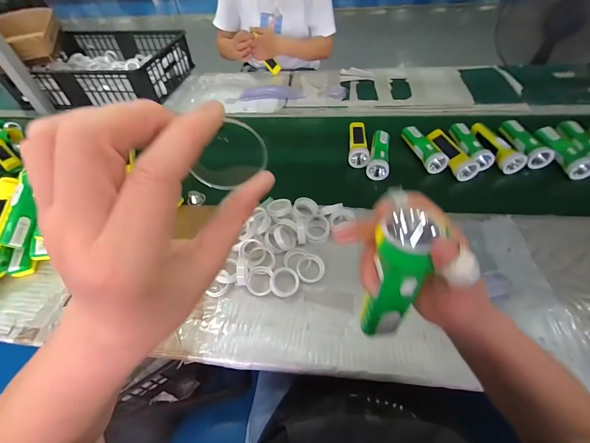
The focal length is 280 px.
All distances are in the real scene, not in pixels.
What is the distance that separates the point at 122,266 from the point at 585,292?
72.3 centimetres

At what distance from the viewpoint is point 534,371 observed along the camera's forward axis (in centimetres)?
25.6

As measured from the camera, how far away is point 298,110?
0.93 metres

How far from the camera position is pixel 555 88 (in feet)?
2.98

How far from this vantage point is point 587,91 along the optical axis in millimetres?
886

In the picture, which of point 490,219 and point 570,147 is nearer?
point 490,219

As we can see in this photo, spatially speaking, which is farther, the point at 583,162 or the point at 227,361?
the point at 583,162

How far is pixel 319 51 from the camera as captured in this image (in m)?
1.10

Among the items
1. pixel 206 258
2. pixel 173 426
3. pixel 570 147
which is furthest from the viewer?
pixel 173 426

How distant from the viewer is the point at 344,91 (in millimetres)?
986

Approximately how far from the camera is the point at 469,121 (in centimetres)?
77.3

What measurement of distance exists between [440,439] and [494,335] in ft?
0.34

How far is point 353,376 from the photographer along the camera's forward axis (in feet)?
1.45

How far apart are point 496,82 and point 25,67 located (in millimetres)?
1585

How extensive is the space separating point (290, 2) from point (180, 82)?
1.686 ft

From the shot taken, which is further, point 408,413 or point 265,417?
point 265,417

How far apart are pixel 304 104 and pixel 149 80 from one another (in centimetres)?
52.4

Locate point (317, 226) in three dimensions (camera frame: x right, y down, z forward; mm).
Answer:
(49, 10, 602)

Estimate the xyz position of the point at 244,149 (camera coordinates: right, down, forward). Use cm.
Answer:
(-16.2, -23.3, 90.5)

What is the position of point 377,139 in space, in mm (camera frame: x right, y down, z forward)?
(224, -222, 765)

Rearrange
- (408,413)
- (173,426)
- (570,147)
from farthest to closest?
(173,426)
(570,147)
(408,413)

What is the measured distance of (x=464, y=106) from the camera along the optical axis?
2.762 feet

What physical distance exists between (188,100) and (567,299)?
116.4cm
